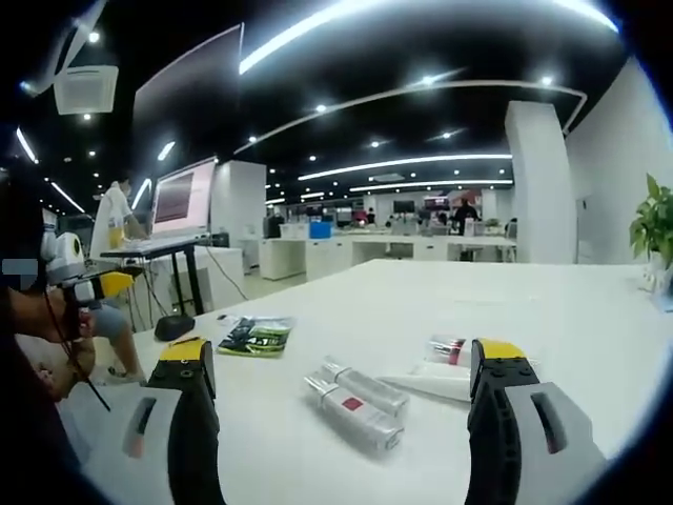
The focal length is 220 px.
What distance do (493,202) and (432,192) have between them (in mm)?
1566

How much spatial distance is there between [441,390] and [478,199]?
215.58 inches

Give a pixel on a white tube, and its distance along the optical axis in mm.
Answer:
(426, 385), 202 mm

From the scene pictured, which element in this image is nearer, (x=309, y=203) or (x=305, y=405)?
(x=305, y=405)

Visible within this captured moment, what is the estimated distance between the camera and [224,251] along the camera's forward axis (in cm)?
184.4

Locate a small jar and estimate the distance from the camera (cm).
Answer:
(447, 349), 24.3 cm

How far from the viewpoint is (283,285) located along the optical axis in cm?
333.3

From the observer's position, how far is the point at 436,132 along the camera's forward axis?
133.56 inches

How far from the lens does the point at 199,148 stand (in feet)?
11.729

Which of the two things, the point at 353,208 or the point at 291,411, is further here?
the point at 353,208

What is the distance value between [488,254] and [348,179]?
3544mm

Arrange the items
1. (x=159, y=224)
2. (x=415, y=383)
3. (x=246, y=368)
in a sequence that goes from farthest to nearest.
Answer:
(x=159, y=224) → (x=246, y=368) → (x=415, y=383)

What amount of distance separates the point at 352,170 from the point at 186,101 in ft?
13.146

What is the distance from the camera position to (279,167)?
540.2 cm

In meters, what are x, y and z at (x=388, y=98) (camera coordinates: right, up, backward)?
(0.677, 2.131, -2.622)

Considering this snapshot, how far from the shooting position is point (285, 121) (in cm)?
323.4

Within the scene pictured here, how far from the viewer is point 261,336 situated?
1.160ft

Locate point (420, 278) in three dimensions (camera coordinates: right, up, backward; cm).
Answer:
(27.7, -10.9, -74.4)

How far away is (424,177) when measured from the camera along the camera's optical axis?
5026 millimetres

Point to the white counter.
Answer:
(547,305)
